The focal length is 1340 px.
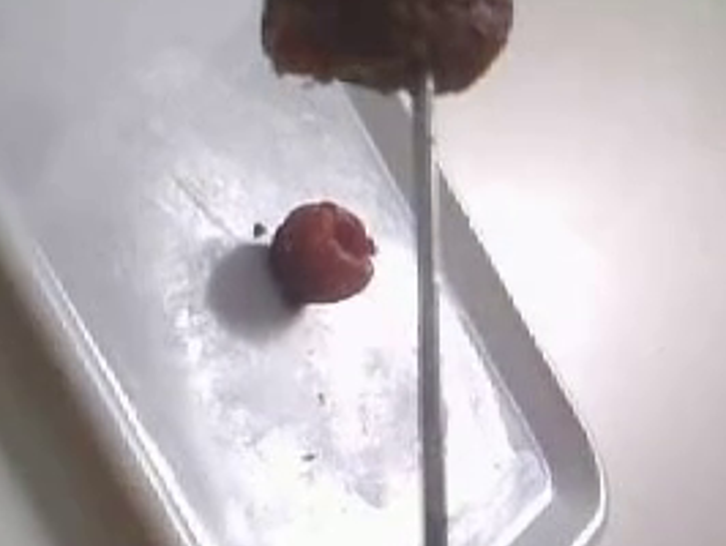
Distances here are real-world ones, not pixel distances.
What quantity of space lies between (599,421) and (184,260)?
19.3cm

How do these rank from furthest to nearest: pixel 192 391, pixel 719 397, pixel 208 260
1. pixel 719 397
2. pixel 208 260
3. pixel 192 391

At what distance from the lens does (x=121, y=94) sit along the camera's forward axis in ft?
1.103

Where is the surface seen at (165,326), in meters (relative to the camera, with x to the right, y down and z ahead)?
(-0.045, 0.012, 0.308)

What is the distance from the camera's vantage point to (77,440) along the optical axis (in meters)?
0.274

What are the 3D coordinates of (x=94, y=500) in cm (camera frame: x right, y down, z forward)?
(-5.4, 4.6, 27.0)

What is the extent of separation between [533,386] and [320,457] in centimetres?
11.3

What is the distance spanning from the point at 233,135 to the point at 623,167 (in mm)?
275

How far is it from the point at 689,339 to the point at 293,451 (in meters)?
0.285

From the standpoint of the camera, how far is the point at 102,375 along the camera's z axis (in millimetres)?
280

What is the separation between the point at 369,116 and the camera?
16.73 inches

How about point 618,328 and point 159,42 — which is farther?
point 618,328

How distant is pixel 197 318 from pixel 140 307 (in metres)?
0.017

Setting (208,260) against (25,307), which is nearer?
(25,307)

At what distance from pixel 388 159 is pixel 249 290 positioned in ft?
0.329

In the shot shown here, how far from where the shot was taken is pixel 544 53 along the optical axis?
0.582 metres

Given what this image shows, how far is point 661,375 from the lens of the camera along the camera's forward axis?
0.523 metres

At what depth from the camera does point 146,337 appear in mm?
301

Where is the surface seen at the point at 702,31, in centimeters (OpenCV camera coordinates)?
(20.3, -14.4, 80.1)

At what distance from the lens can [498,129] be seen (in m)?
0.507

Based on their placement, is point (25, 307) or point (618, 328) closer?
point (25, 307)

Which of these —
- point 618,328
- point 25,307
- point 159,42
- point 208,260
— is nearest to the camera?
point 25,307

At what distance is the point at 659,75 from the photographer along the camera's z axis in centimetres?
69.5
